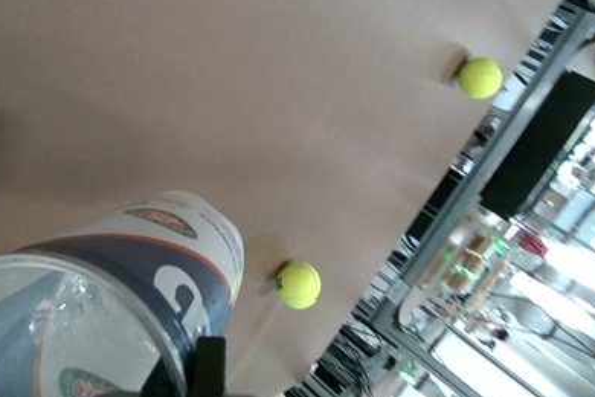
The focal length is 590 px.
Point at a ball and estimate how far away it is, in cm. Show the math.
Pixel: (301, 284)
Endpoints: (299, 261), (299, 309)
Size in pixels = 309 - 261 = 48 px
Real size: about 7.0 cm
Depth = focal length * real size / size in pixels = 590 * 7.0 / 48 = 86.0 cm
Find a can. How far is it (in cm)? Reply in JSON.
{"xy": [63, 322], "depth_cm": 20.8}
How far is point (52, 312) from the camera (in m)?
0.207
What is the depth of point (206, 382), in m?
0.136
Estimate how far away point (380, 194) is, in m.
1.070
